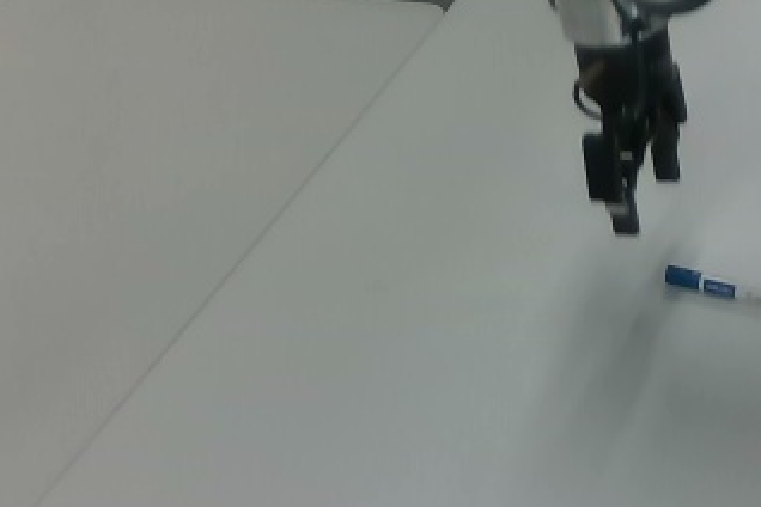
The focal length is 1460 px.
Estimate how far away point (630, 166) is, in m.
1.172
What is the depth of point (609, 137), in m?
1.137
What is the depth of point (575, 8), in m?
1.111
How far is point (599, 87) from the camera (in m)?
1.149
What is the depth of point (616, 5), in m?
1.096
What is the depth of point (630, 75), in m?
1.133
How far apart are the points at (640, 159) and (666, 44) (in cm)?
9.3
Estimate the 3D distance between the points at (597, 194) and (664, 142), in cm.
11.6
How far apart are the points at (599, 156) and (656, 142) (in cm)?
12.4
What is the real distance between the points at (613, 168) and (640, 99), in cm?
5.8
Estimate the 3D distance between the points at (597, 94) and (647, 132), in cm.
5.4
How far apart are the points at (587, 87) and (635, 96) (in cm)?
4.0
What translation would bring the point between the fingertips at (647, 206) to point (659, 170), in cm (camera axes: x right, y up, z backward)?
1.5, 3.3, -2.6
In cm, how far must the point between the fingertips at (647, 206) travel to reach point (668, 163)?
4.7
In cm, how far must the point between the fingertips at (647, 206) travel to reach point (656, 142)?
5.8
